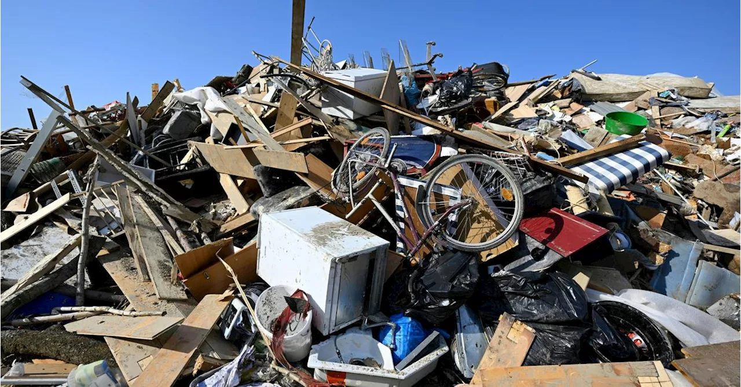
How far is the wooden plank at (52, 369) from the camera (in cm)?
257.4
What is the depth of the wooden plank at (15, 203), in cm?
474.2
